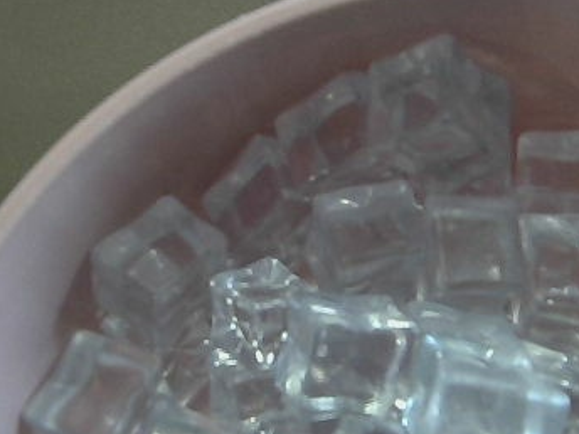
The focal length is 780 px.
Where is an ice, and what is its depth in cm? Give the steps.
Location: (86, 409)
Opposite edges: (53, 372), (137, 425)
Span in pixels = sqrt((137 - 53)^2 + (425 - 372)^2) = 99 px
Real span ≈ 2.2 cm
Depth = focal length * real span / span in pixels = 780 * 2.2 / 99 = 17.3 cm
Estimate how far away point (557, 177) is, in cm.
17.2
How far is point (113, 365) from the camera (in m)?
0.17
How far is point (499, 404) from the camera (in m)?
0.14
